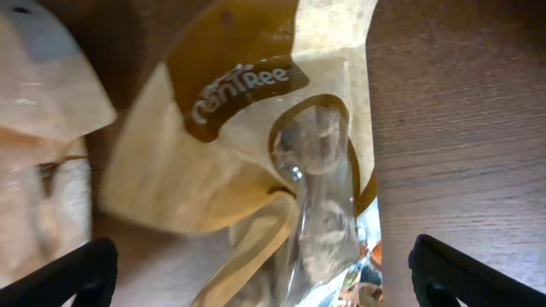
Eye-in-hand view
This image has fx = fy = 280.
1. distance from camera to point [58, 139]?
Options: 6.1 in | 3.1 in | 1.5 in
6.1 in
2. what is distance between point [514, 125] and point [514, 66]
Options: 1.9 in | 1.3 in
1.3 in
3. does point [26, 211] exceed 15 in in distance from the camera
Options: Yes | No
No
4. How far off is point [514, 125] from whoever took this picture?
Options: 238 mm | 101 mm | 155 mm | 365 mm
155 mm
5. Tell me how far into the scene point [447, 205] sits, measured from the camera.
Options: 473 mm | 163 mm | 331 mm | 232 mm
163 mm
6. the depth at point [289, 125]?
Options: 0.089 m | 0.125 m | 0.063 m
0.125 m
